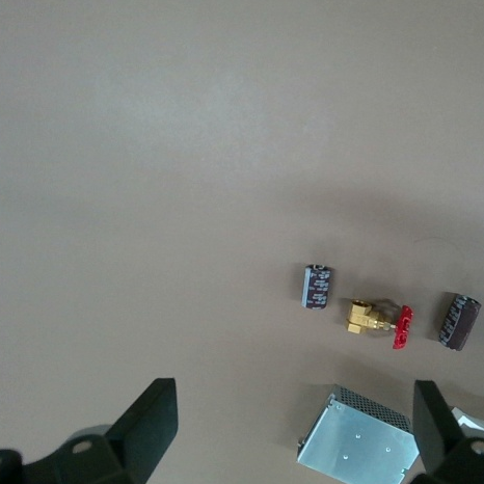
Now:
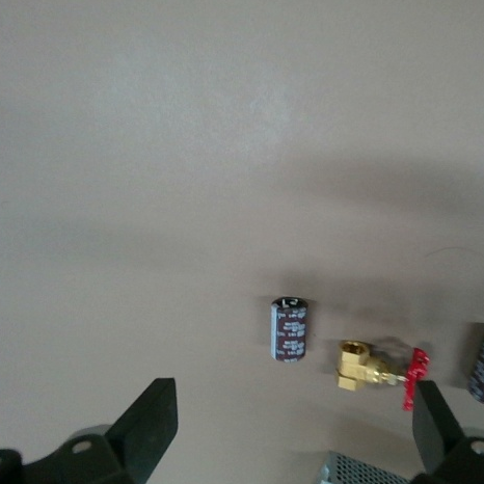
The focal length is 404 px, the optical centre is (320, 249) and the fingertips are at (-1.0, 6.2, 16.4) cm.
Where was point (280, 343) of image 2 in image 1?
[311, 295]
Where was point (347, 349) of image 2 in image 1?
[356, 303]
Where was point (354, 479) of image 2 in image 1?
[353, 405]
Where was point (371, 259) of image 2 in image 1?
[376, 241]
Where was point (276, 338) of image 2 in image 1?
[308, 291]
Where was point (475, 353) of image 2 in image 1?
[444, 313]
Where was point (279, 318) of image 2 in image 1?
[312, 276]
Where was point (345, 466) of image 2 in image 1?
[346, 396]
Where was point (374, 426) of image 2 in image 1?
[370, 366]
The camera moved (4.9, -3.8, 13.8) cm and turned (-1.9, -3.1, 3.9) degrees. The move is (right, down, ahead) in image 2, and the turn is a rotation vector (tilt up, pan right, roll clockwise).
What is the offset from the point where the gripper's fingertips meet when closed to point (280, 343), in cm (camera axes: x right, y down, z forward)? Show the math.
Match in image 1: (311, 295)
Lens distortion: small
Corrected for the turn = (311, 295) rotated by (1.9, 3.1, -3.9) degrees = (336, 281)
Shift in y = 281 - 343 = -62 px
Pixels from centre = 281 - 249 = 32 px
Depth = (focal length * move down - pixels from centre * move ahead) / shift = (404 * (-3.8) - 32 * 13.8) / (-62) = (-1535.2 - 441.6) / (-62) = -1976.8 / (-62) = 31.9 cm
Right of the camera = (x - centre x) * depth / focal length = (280 - 320) * 31.9 / 404 = -3.2 cm
Down from the camera = (y - centre y) * depth / focal length = (343 - 249) * 31.9 / 404 = 7.4 cm
Offset = (right, down, depth) - fingertips = (-3.2, 7.4, 31.9) - (-1.0, 6.2, 16.4) = (-2.2, 1.2, 15.5) cm
Would the fingertips close on that exact spot? no
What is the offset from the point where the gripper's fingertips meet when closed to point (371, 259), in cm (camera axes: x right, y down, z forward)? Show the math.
Match in image 1: (376, 241)
Lens distortion: small
Corrected for the turn = (376, 241) rotated by (1.9, 3.1, -3.9) degrees = (397, 223)
Shift in y = 223 - 259 = -36 px
Pixels from centre = 223 - 249 = -26 px
Depth = (focal length * move down - pixels from centre * move ahead) / shift = (404 * (-3.8) - (-26) * 13.8) / (-36) = (-1535.2 - (-358.8)) / (-36) = -1176.4 / (-36) = 32.7 cm
Right of the camera = (x - centre x) * depth / focal length = (371 - 320) * 32.7 / 404 = 4.1 cm
Down from the camera = (y - centre y) * depth / focal length = (259 - 249) * 32.7 / 404 = 0.8 cm
Offset = (right, down, depth) - fingertips = (4.1, 0.8, 32.7) - (-1.0, 6.2, 16.4) = (5.1, -5.4, 16.3) cm
Would the fingertips close on that exact spot? no
